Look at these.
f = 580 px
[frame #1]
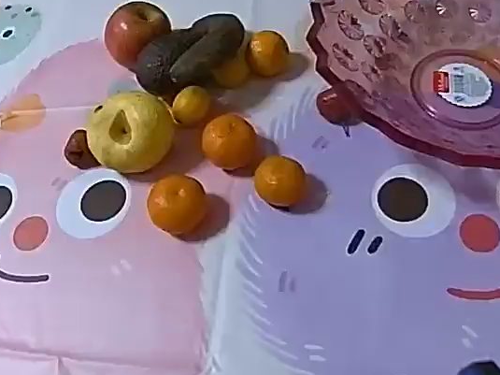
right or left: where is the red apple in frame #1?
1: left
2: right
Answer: 1
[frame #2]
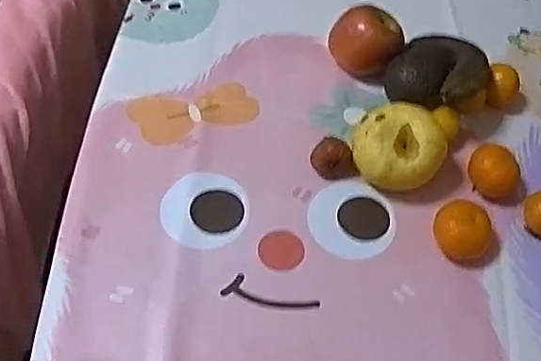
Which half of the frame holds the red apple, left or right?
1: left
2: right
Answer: 2
